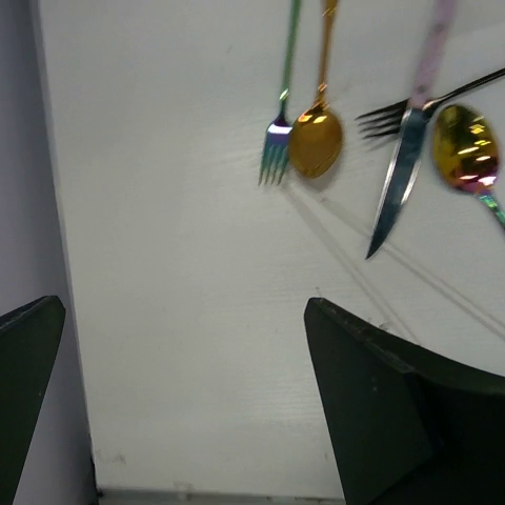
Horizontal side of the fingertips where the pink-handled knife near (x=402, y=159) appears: right
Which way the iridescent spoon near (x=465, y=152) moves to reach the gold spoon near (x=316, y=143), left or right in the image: left.
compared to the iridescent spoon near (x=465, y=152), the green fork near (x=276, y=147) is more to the left in this shot.
